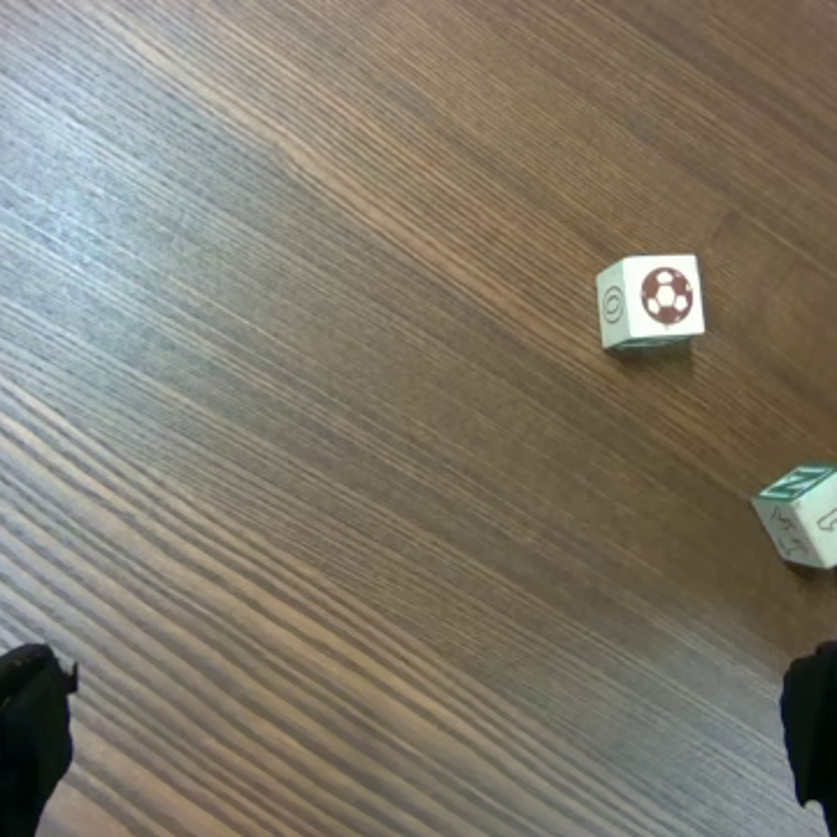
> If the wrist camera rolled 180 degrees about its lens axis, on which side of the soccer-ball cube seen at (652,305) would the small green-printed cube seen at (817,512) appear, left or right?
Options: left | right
left
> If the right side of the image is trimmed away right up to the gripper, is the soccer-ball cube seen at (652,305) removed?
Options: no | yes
yes
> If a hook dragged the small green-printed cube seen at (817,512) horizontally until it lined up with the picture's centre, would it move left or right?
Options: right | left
left
